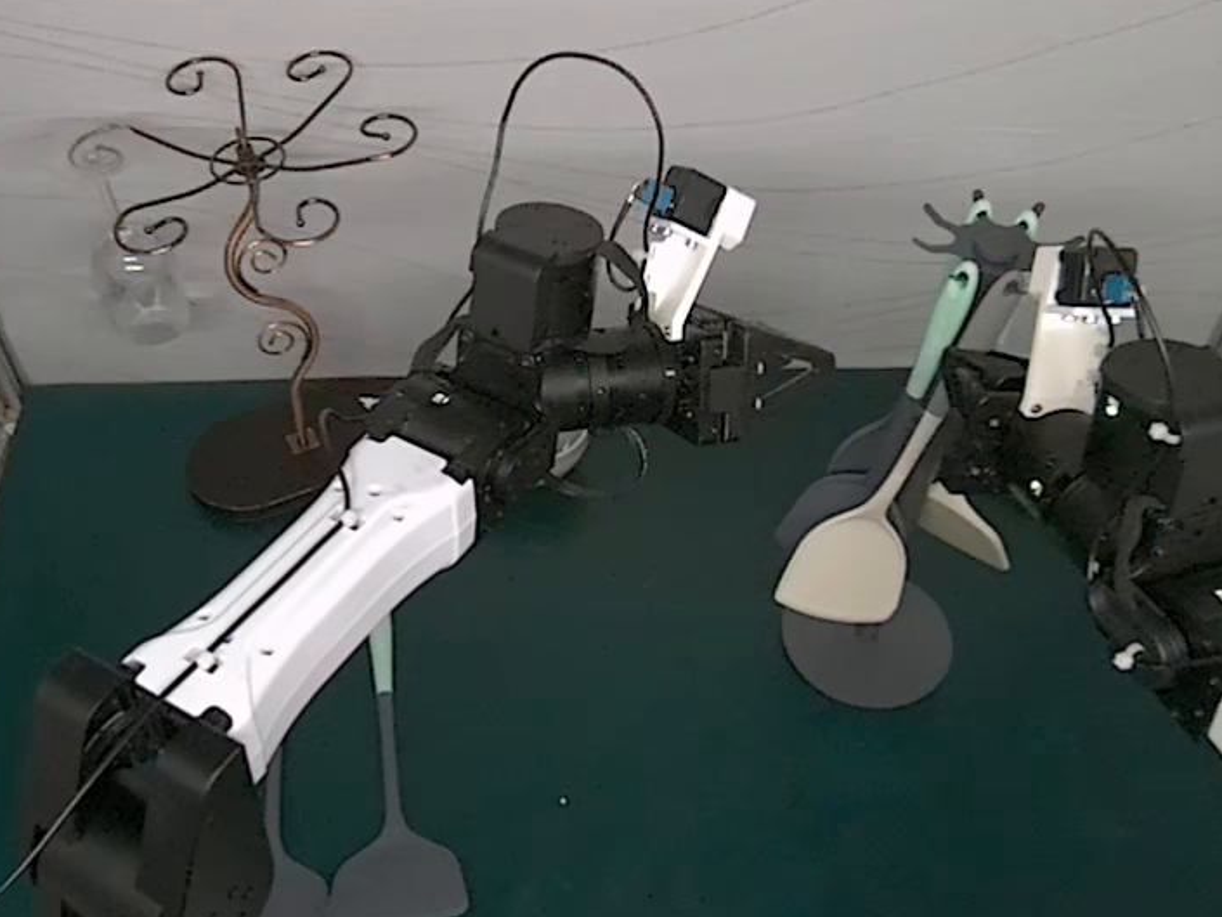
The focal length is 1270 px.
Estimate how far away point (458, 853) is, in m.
0.913
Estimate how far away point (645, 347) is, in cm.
70.9
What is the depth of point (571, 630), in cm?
104.9
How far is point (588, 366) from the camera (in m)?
0.696
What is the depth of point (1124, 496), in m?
0.596
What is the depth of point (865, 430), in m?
0.953
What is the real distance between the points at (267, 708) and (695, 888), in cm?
48.9
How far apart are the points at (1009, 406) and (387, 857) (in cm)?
53.4
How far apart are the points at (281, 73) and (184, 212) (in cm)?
18.3
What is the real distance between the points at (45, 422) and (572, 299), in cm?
74.8
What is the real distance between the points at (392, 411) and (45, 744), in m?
0.226
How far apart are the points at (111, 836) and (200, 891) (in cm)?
5.5
